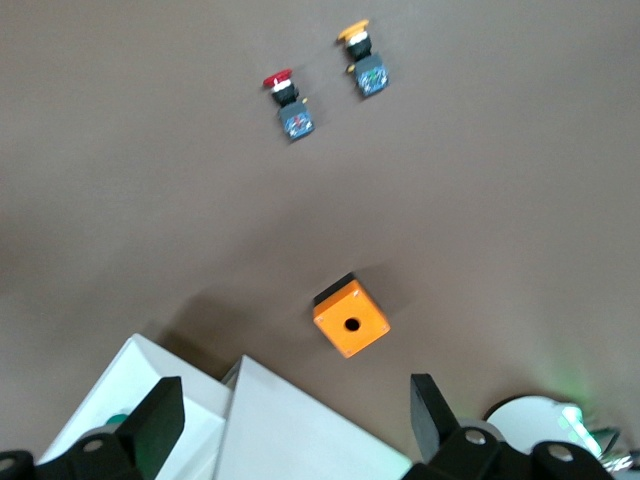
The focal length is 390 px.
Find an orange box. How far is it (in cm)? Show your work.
Pixel: (347, 315)
Opposite edges: (327, 289), (368, 344)
Span in the image = √((368 - 327)² + (344 - 289)²) = 69 px
Actual span ≈ 9.8 cm
Distance from the camera = focal length × actual span / span in the image = 390 × 9.8 / 69 = 55.4 cm
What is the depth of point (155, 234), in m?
0.532
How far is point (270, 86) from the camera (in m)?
0.462
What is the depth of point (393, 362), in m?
0.609
